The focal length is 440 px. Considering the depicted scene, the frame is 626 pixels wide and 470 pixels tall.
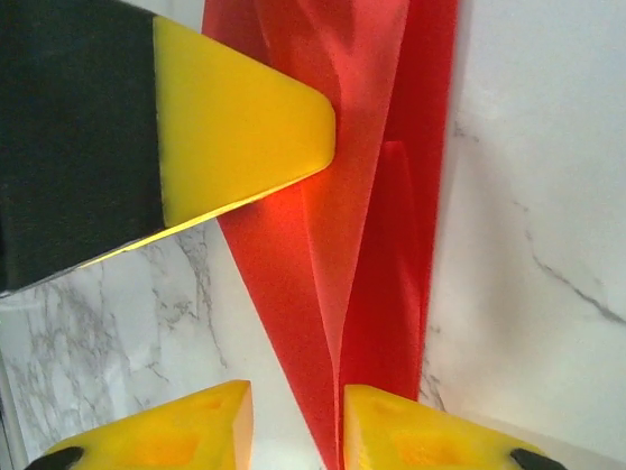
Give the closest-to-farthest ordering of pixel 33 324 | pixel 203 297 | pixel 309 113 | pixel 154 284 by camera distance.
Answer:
pixel 309 113
pixel 203 297
pixel 154 284
pixel 33 324

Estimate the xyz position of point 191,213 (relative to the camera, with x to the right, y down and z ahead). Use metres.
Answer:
(-0.022, -0.004, 0.078)

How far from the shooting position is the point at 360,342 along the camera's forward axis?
0.339ft

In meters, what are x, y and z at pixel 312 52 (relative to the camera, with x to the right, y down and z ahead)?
(0.000, -0.046, 0.111)

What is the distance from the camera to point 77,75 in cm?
7.2

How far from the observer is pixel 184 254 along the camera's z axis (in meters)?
0.160

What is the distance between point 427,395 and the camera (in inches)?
3.77

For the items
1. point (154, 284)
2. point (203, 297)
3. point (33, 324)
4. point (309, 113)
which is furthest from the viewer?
point (33, 324)

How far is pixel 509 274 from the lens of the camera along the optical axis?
8.5 cm

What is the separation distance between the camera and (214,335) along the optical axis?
147 millimetres

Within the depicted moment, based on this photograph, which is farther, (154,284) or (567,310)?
(154,284)

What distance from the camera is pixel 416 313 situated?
9.6 centimetres

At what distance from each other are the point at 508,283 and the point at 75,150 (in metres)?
0.082

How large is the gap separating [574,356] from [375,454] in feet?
0.133

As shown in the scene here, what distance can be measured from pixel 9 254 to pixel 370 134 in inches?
2.99

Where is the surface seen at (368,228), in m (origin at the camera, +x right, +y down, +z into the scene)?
(0.013, -0.002, 0.102)

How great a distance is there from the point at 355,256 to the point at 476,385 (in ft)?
0.121

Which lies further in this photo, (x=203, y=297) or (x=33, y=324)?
(x=33, y=324)

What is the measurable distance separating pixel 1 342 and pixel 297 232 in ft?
1.064

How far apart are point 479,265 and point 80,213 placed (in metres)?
0.076

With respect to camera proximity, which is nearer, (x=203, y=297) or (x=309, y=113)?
(x=309, y=113)

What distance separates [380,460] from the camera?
6.2 cm

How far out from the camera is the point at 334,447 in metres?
0.109
